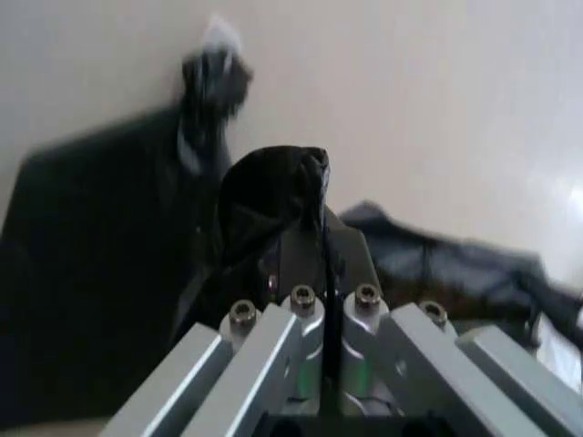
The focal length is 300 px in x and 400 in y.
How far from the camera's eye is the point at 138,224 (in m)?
0.380

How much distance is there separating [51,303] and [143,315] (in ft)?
0.349

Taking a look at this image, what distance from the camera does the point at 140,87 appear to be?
1.161 feet

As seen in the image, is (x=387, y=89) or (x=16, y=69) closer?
(x=16, y=69)

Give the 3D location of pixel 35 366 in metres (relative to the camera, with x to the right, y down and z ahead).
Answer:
(-0.301, 0.130, 0.350)

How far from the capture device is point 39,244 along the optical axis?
1.053 ft

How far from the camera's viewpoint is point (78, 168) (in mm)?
324

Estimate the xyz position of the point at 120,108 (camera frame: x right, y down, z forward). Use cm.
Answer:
(-19.9, -10.0, 34.8)

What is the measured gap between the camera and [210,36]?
1.268ft

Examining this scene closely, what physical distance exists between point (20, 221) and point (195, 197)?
0.615 feet

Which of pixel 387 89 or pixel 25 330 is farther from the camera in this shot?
pixel 387 89

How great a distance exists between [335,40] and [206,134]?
262mm

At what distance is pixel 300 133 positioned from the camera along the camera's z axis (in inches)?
20.38

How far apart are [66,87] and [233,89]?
182mm

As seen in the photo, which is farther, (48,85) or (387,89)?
(387,89)

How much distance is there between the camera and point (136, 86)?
1.152 feet

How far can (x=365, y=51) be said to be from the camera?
548mm
